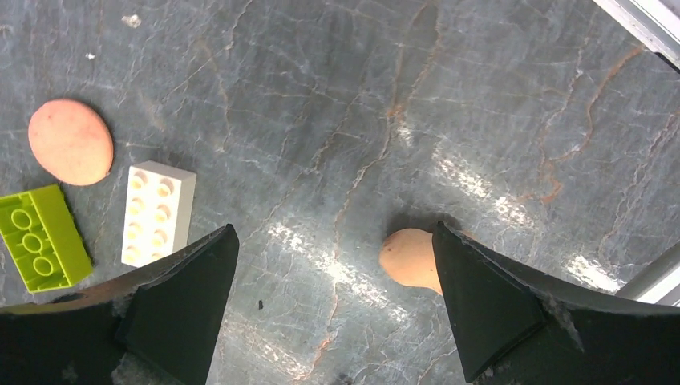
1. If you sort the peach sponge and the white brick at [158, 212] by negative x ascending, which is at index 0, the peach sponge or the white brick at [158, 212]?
The peach sponge.
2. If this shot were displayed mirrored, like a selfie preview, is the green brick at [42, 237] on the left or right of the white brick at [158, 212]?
Right.
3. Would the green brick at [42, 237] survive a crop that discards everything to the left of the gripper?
No.
